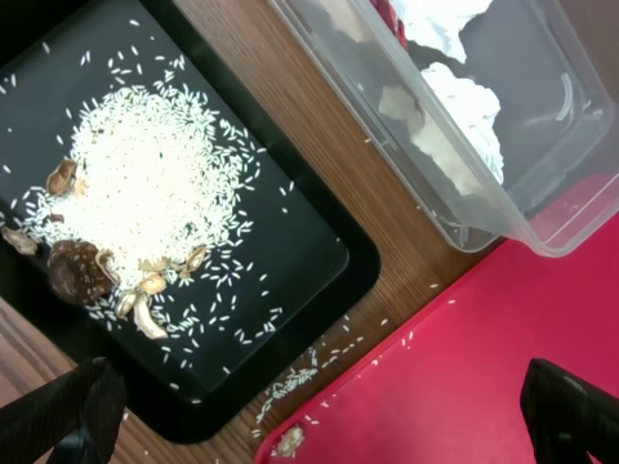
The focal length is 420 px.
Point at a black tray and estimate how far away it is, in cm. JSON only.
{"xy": [306, 246], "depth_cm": 31.4}
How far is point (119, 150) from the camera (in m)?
0.278
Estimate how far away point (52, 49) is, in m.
0.264
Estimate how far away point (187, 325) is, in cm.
30.1
